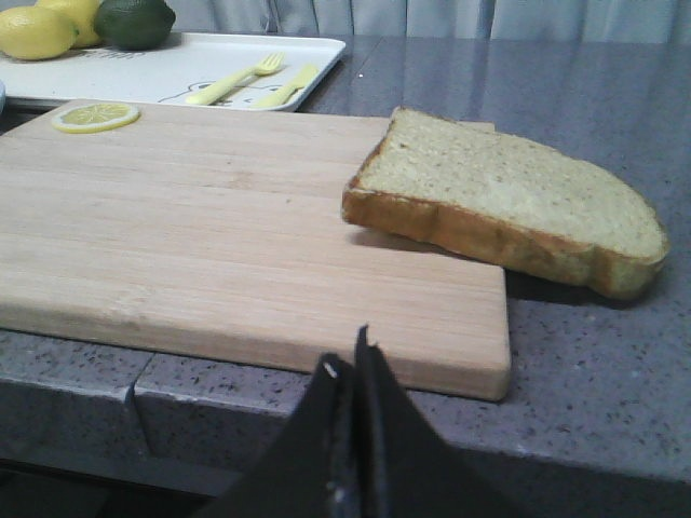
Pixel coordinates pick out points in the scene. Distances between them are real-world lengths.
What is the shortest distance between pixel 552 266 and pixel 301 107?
301 mm

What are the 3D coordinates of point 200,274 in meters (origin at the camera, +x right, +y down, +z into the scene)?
(-0.060, 0.012, 0.227)

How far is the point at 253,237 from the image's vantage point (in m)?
0.25

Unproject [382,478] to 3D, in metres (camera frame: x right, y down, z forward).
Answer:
(0.005, 0.030, 0.069)

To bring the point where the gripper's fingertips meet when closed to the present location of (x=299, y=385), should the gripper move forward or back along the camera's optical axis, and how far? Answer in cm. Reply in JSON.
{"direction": "forward", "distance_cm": 7.8}

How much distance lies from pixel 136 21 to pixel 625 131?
51.2cm

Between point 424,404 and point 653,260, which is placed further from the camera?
point 653,260

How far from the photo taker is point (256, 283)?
0.22 m

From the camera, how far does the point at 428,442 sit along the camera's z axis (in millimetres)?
78

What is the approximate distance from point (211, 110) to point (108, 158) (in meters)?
0.10

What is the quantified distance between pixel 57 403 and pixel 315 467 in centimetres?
16.6

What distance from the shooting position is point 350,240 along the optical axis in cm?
24.9

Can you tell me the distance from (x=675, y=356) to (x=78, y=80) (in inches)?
21.42

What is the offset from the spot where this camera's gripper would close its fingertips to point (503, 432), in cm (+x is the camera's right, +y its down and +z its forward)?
(5.0, 2.9, 6.0)

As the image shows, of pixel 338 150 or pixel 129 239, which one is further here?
pixel 338 150

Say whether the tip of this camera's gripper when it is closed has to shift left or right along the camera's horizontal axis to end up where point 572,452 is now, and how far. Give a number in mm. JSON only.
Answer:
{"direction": "right", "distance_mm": 70}

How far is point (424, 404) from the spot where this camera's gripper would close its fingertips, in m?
0.08

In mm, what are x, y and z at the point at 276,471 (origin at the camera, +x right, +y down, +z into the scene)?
(-9, 30, 72)

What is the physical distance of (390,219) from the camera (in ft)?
0.76

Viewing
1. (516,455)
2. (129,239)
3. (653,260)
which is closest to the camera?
(516,455)

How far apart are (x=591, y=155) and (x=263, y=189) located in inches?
9.14

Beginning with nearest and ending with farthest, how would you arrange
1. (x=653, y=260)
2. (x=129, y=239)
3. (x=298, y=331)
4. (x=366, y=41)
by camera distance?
(x=298, y=331) < (x=653, y=260) < (x=129, y=239) < (x=366, y=41)

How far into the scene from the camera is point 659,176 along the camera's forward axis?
0.34m

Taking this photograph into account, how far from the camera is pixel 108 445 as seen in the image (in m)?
0.21

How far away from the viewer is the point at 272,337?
195 millimetres

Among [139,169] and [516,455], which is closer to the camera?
[516,455]

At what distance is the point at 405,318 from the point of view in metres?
0.20
